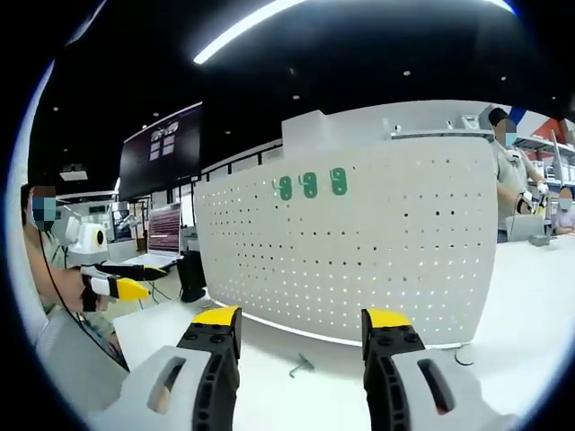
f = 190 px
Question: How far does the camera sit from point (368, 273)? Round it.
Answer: The z-distance from the camera to point (368, 273) is 29 centimetres.

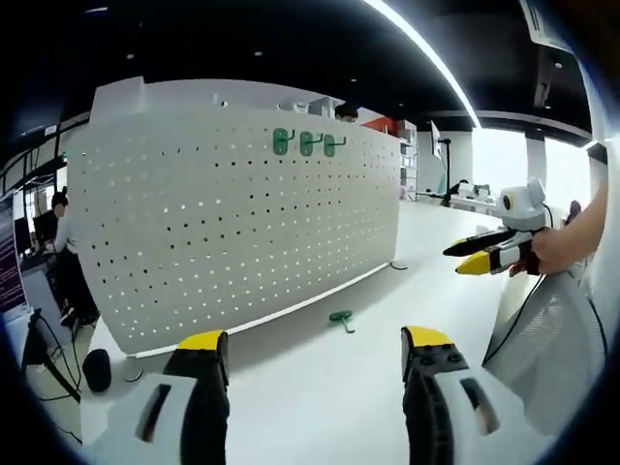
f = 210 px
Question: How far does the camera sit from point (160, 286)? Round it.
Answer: The z-distance from the camera to point (160, 286) is 23 centimetres.

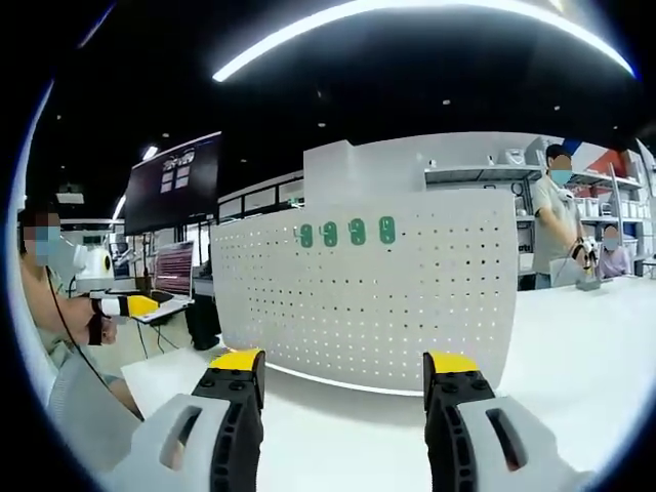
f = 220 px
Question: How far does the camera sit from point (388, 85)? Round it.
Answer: The z-distance from the camera to point (388, 85) is 181 centimetres.

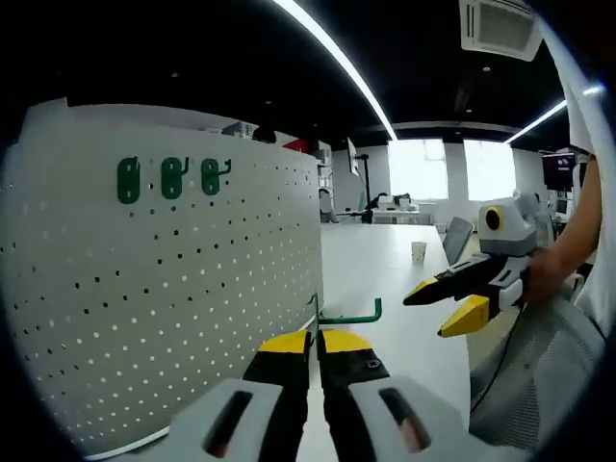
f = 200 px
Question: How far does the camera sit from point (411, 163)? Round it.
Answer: The z-distance from the camera to point (411, 163) is 491 centimetres.

